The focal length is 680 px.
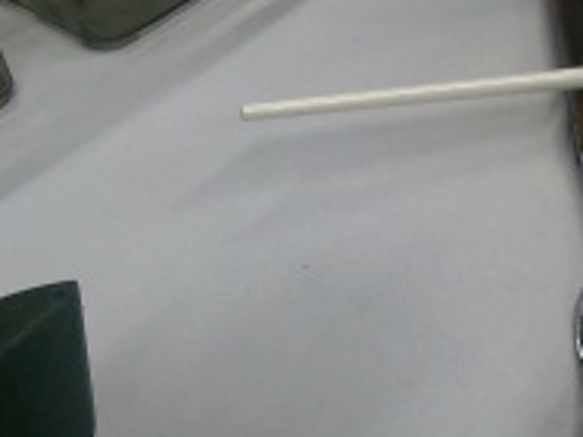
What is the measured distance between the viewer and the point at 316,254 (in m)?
0.172

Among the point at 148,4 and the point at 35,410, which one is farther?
the point at 148,4

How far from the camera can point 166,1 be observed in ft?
0.779

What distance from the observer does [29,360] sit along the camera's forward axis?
7.2cm

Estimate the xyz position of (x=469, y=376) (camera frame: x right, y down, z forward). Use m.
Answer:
(0.040, 0.035, 0.147)

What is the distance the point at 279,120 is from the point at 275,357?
81 millimetres

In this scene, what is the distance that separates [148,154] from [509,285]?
10.6cm

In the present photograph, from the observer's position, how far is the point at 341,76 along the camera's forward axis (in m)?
0.221

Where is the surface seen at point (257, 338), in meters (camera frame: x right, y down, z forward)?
(-0.008, 0.028, 0.156)

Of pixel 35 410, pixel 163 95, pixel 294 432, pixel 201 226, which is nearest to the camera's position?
pixel 35 410

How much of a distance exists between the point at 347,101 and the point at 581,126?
6.7 centimetres

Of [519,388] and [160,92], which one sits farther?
[160,92]

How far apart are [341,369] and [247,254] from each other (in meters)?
0.040

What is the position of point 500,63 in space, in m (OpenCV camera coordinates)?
(0.070, -0.052, 0.224)

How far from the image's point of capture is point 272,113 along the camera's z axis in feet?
0.641

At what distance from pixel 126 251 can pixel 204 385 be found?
0.044 meters

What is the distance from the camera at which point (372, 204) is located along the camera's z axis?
0.601 feet

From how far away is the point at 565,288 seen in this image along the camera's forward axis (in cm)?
16.2

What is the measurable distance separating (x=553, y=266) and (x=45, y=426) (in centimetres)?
13.2

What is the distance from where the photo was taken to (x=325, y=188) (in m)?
0.187

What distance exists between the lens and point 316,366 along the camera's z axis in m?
0.150

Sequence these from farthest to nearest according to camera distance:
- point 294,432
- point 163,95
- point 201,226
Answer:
point 163,95, point 201,226, point 294,432

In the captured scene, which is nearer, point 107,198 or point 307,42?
point 107,198
